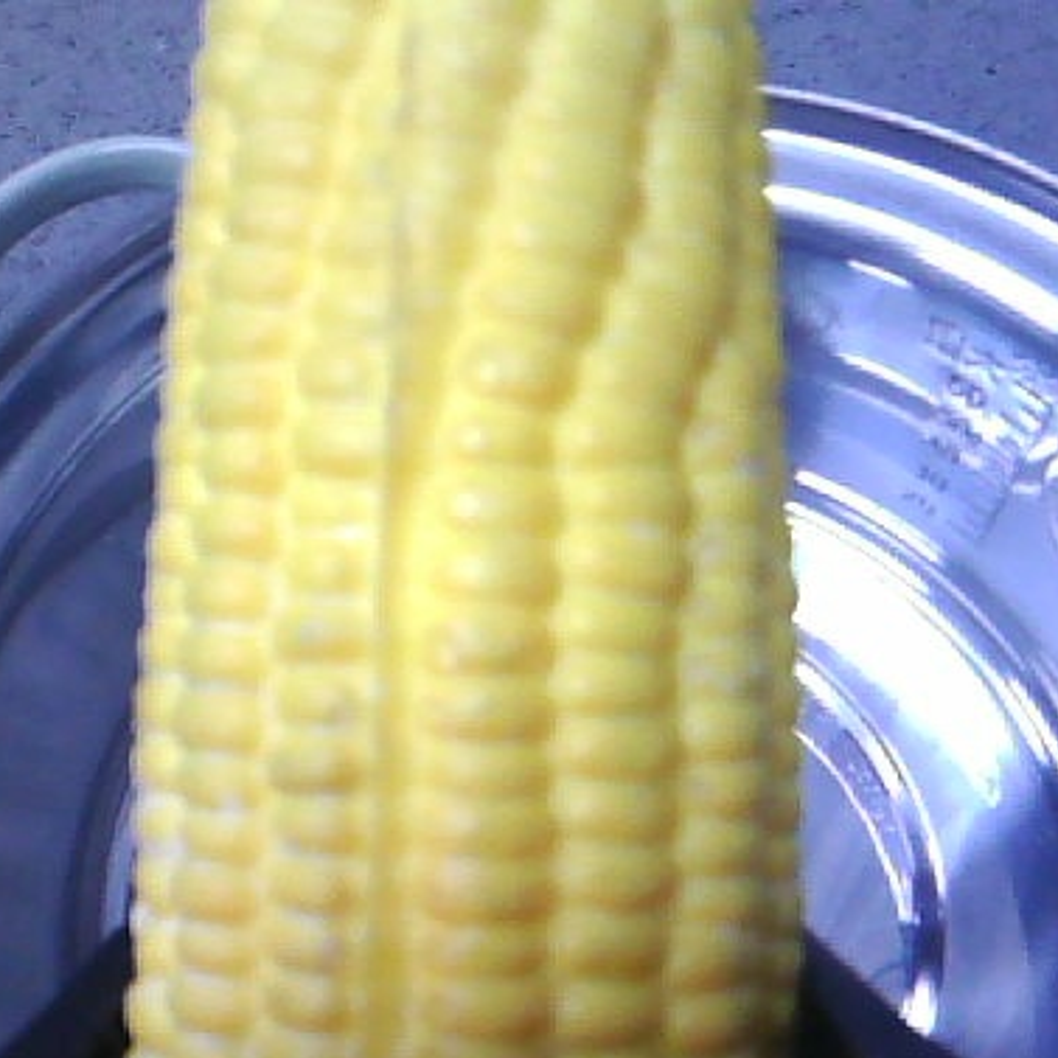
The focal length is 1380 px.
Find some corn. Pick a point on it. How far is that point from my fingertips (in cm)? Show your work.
Where the fingertips would meet: pixel (461, 1020), depth ~ 11.7 cm
Corn: pixel (464, 989), depth ~ 8.0 cm
Ahead = object depth - fingertip depth = 8.0 - 11.7 = -3.7 cm
Right of the fingertips ~ -0.1 cm
Down from the fingertips ~ -1.2 cm
Straight-line distance = sqrt(ahead**2 + right**2 + down**2) = sqrt((-3.7)**2 + (-0.1)**2 + (-1.2)**2) = 3.9 cm
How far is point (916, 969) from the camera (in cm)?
26.4
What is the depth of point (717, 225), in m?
0.091
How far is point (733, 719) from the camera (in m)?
0.088
